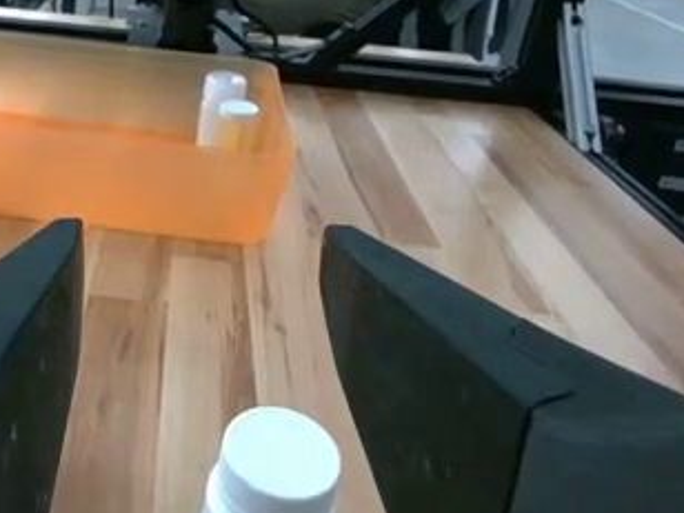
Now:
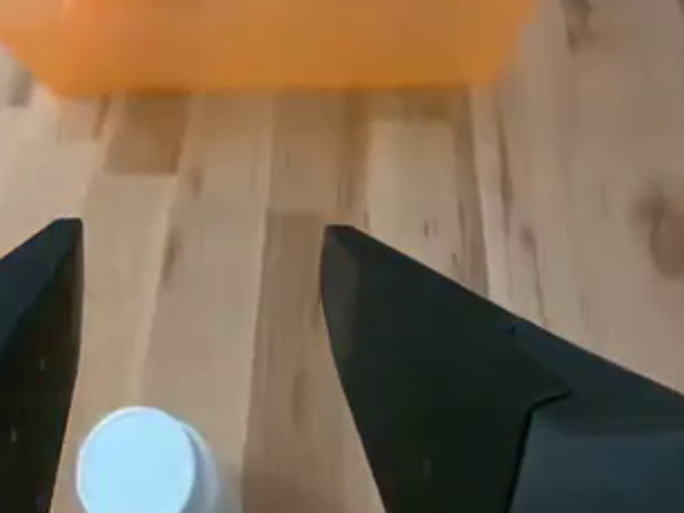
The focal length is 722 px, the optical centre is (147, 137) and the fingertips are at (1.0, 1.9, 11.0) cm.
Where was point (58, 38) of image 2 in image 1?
out of view
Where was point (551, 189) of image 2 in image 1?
[296, 304]
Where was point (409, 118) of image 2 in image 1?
[200, 257]
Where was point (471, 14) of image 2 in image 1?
[254, 181]
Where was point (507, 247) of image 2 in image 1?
[265, 332]
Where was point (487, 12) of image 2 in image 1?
[263, 182]
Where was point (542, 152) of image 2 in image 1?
[291, 283]
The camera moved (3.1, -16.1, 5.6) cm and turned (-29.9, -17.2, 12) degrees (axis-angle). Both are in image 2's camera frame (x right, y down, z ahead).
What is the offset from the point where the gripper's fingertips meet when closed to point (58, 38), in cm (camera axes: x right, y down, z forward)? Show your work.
Match in image 1: out of view, so can't triangulate
Depth by eye ≈ 34.4 cm
Right of the camera = (x - centre x) × depth / focal length = (58 - 147) × 34.4 / 722 = -4.2 cm
Down from the camera = (y - centre y) × depth / focal length = (38 - 137) × 34.4 / 722 = -4.7 cm
From the fingertips = (right, down, depth) - fingertips = (-4.2, -4.7, 34.4) - (1.0, 1.9, 11.0) = (-5.2, -6.6, 23.4) cm
Between the fingers? no
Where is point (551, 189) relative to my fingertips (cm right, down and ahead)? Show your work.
Match in image 1: (296, 304)
Lens distortion: small
Corrected for the turn = (296, 304) rotated by (29.9, 17.2, -12) degrees = (552, -153)
Shift in y = -153 - 189 = -342 px
Pixels from centre = -153 - 137 = -290 px
Depth = (focal length × move down - pixels from centre × move ahead) / shift = (722 × (-16.1) - (-290) × 5.6) / (-342) = (-11624.2 - (-1624)) / (-342) = -10000.2 / (-342) = 29.2 cm
Right of the camera ≈ 16.5 cm
Down from the camera ≈ 2.1 cm
From the fingertips = (right, down, depth) - fingertips = (16.5, 2.1, 29.2) - (1.0, 1.9, 11.0) = (15.5, 0.2, 18.2) cm
Between the fingers? no
